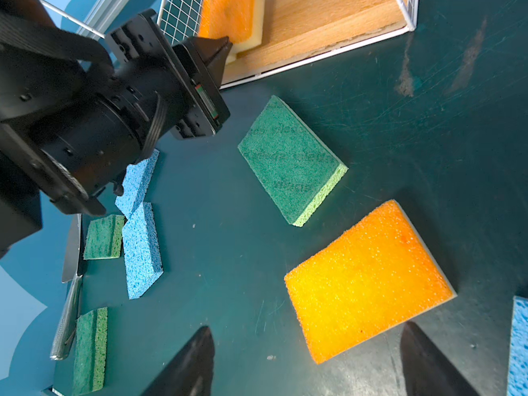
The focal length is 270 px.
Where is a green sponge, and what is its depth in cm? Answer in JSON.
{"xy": [297, 169], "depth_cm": 25.3}
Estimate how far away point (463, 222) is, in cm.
18.5
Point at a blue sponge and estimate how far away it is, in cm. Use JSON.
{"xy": [140, 235], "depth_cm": 42.6}
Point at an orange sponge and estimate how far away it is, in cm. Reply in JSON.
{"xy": [375, 279], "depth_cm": 19.4}
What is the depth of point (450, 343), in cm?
17.8
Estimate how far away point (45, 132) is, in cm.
16.2
